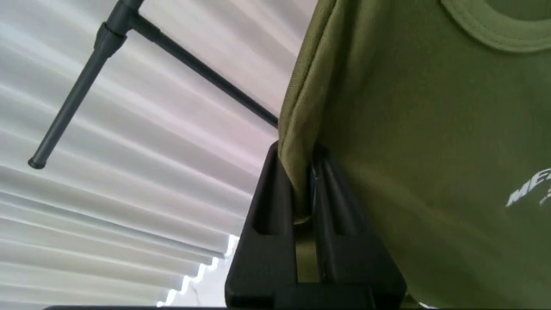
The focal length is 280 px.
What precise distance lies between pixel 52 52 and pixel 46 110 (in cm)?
23.8

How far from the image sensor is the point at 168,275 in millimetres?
1890

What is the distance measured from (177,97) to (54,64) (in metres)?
0.431

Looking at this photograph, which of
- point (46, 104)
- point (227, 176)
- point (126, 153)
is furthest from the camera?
point (227, 176)

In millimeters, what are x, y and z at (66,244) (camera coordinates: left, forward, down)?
(1108, 1489, 481)

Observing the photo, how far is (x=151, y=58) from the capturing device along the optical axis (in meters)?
1.056

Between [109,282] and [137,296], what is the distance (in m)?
0.282

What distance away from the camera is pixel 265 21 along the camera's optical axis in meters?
1.084

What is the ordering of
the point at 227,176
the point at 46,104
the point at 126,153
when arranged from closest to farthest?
the point at 46,104, the point at 126,153, the point at 227,176

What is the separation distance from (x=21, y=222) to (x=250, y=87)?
50.70 inches

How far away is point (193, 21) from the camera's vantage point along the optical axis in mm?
1020

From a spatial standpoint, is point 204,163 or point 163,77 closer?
point 163,77

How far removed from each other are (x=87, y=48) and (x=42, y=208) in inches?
33.43

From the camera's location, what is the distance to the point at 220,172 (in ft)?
4.858

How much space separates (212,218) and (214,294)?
0.522 meters

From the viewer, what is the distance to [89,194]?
1.329 m

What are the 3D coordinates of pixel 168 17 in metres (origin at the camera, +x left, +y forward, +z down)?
(0.371, 0.992, -0.498)

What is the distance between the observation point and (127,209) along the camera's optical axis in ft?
4.737

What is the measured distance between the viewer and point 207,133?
132.2 centimetres

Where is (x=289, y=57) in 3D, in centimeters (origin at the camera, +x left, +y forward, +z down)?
(-7.8, 120.6, -43.0)

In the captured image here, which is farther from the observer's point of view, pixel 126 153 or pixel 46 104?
pixel 126 153

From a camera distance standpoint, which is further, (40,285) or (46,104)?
(40,285)

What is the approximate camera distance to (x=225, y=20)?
1046mm
